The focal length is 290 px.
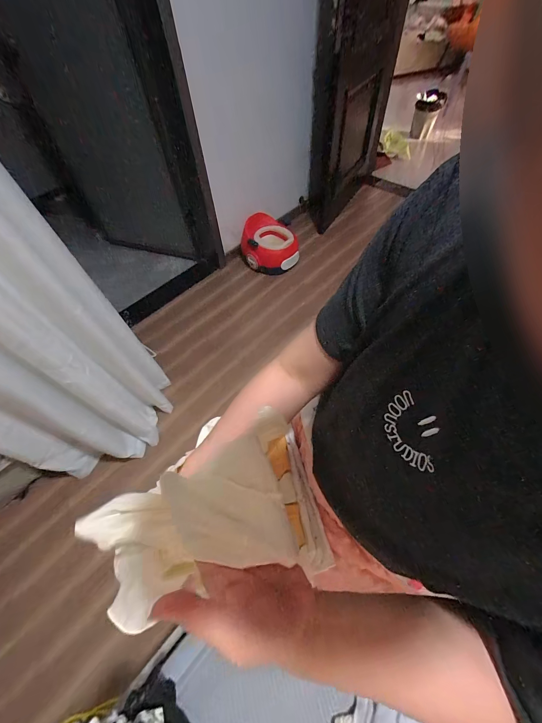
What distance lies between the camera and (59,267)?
73.1 cm

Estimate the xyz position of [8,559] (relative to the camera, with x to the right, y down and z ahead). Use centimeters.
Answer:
(-92.0, 69.1, 101.0)

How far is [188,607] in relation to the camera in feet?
0.578

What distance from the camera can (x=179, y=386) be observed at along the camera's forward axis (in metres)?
1.313

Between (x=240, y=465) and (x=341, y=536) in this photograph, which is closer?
(x=240, y=465)

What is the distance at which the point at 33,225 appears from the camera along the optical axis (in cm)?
66.3

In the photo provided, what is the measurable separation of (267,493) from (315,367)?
19.2cm

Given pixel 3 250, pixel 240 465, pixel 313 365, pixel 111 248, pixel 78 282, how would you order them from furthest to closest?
pixel 111 248, pixel 78 282, pixel 3 250, pixel 313 365, pixel 240 465

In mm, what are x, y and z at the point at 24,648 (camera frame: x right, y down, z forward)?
(-744, 861, 867)

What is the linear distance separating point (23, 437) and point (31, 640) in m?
0.623

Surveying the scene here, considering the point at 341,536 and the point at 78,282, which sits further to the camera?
the point at 78,282

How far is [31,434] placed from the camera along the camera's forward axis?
87.6cm

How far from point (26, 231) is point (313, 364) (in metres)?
0.715

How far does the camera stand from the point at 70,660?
0.835 m

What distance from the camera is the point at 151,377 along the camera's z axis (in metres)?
1.212

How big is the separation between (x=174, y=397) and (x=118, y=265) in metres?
0.750

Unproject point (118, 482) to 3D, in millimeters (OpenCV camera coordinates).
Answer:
(-613, 482, 1153)

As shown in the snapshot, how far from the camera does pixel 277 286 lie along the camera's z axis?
5.416 ft

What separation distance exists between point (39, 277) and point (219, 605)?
2.598 feet

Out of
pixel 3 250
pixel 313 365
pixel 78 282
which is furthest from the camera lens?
pixel 78 282

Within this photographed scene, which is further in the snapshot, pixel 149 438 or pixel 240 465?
pixel 149 438

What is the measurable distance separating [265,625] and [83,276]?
912mm

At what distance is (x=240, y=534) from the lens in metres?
0.216
